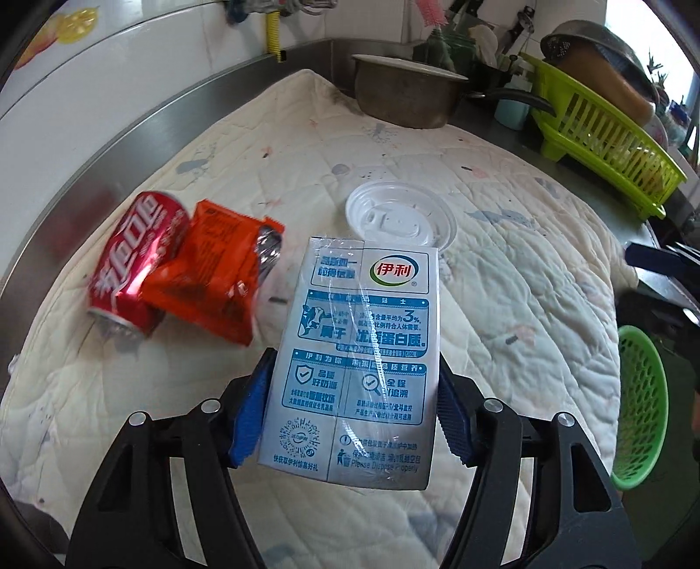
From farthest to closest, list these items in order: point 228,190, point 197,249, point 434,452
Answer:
point 228,190 > point 197,249 > point 434,452

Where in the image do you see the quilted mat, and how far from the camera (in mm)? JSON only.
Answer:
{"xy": [503, 285], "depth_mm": 206}

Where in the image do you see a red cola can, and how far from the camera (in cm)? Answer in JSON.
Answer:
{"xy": [131, 267], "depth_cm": 13.8}

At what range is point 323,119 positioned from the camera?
0.359m

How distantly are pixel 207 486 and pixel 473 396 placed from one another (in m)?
0.083

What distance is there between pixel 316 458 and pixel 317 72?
0.557m

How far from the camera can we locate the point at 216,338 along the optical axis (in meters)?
0.176

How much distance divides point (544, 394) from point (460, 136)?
367 mm

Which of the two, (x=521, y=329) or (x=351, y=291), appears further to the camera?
(x=521, y=329)

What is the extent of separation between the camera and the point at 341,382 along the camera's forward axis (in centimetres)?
9.4

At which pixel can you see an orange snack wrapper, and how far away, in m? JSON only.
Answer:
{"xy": [210, 285], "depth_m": 0.156}

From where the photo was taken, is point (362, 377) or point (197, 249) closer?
point (362, 377)

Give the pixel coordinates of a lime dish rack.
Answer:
[604,145]

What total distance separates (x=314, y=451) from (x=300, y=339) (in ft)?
0.145

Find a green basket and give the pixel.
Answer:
(641,403)

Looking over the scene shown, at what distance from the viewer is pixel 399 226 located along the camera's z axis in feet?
0.777

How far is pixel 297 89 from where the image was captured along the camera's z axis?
346mm

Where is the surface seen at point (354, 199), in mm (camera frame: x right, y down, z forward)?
(2, -81, 254)

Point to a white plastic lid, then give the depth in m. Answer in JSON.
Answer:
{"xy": [400, 219], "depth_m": 0.241}

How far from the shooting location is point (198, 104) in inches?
8.45

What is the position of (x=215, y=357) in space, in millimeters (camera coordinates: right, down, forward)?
(-97, 53, 168)

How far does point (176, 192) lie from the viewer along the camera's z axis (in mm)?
231

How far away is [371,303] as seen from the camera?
4.35 inches
